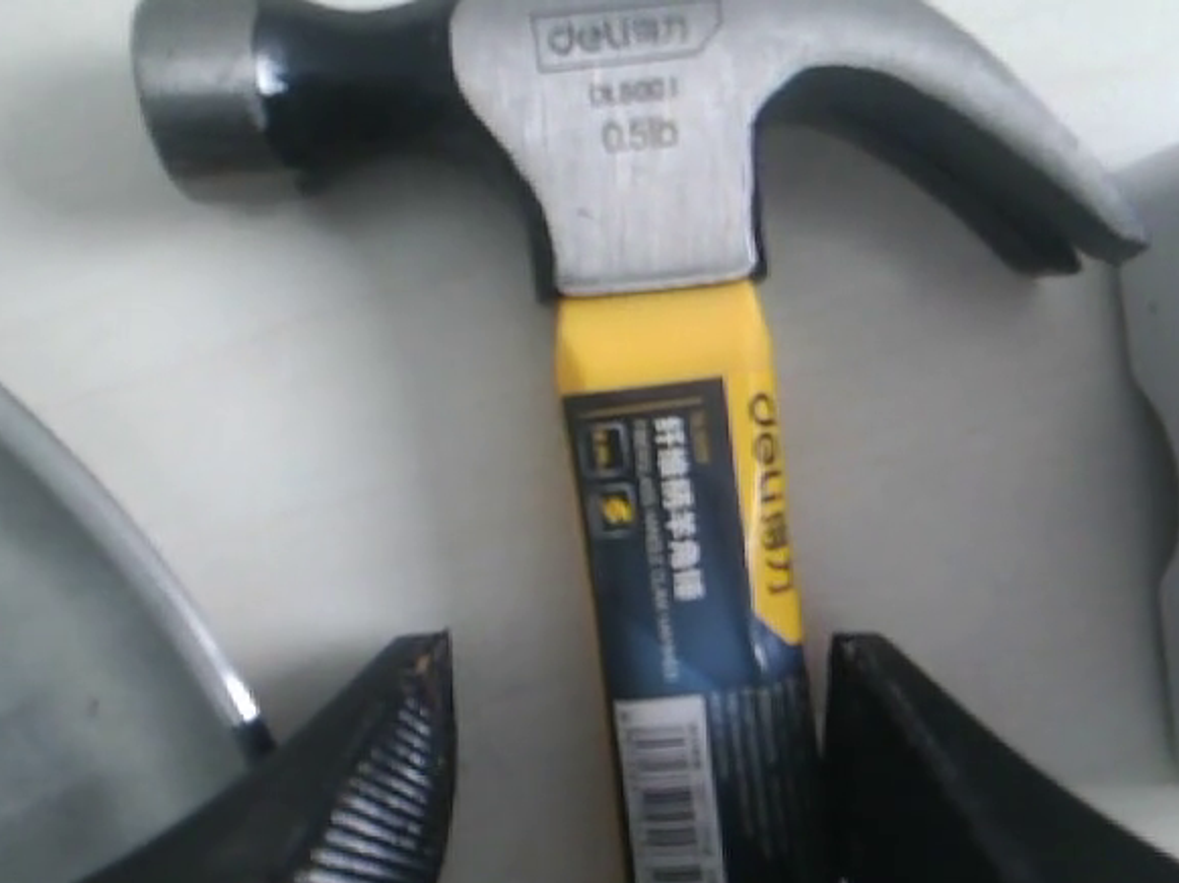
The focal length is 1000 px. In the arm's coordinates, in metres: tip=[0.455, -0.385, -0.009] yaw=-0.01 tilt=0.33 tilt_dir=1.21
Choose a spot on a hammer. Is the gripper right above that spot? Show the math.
Hammer: at (623, 110)
Going straight down, the gripper lands at: (644, 708)
Offset right in the picture ≈ -0.004 m
Offset up in the picture ≈ 0.067 m
Picture right, in the arm's axes = (cos(yaw), sin(yaw)) = (cos(-0.01), sin(-0.01)) = (1.000, -0.010)
Picture up, in the arm's axes = (-sin(yaw), cos(yaw)) = (0.010, 1.000)
Move = offset right × picture right + offset up × picture up = -0.004 × (1.000, -0.010) + 0.067 × (0.010, 1.000) = (-0.003, 0.067) m
Goal = tip + move = (0.455, -0.385) + (-0.003, 0.067) = (0.452, -0.318) m
Distance to move = √((-0.003)² + 0.067²) = 0.067 m
Lined up (within 0.02 m)? 0.067 ≥ 0.02, so no
